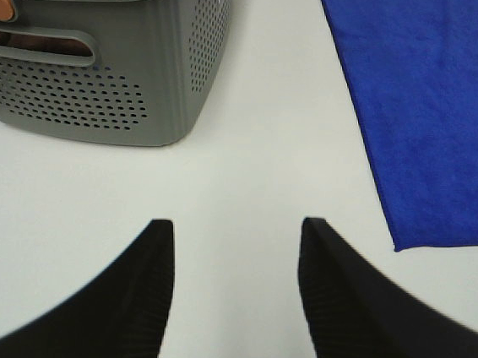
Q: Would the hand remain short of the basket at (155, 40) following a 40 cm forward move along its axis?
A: nope
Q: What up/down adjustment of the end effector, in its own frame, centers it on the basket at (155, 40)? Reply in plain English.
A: On the wrist cam picture, the basket at (155, 40) is away from where the fingers aim, vertically, by 2.7 cm up.
